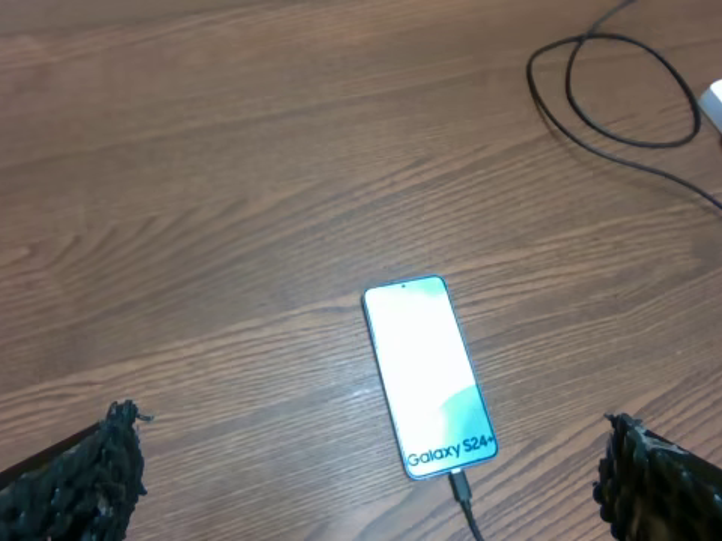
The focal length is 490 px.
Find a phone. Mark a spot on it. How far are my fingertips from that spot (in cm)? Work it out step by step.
Where the fingertips would meet: pixel (372, 444), depth: about 9.5 cm
Phone: pixel (433, 395), depth: about 39.1 cm
Ahead = object depth - fingertip depth = 39.1 - 9.5 = 29.6 cm
Right of the fingertips: about 4.6 cm
Down from the fingertips: about 6.6 cm
Distance = sqrt(ahead^2 + right^2 + down^2) = sqrt(29.6^2 + 4.6^2 + 6.6^2) = 30.7 cm
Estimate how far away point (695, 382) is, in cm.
43.2
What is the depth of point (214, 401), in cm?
37.6
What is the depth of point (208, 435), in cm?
36.6
